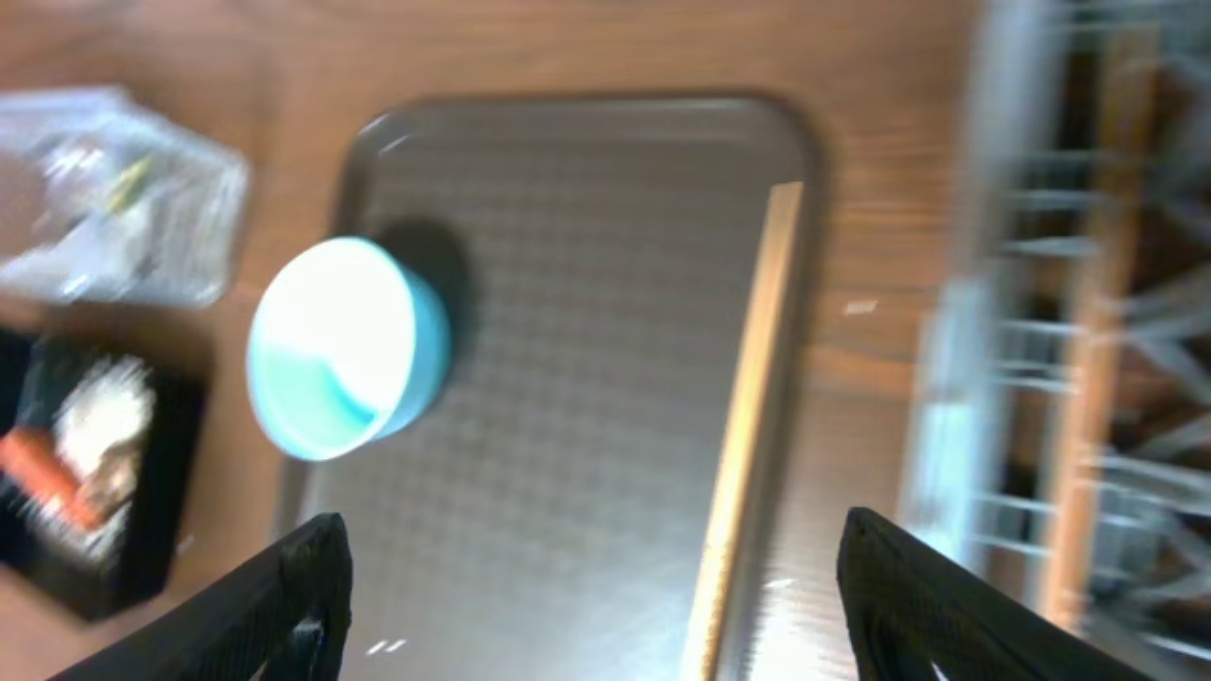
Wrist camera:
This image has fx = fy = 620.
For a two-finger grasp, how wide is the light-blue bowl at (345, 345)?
approx. 12.6 cm

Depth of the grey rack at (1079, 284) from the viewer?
approx. 22.7 cm

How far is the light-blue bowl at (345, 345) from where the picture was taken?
approx. 39.7 cm

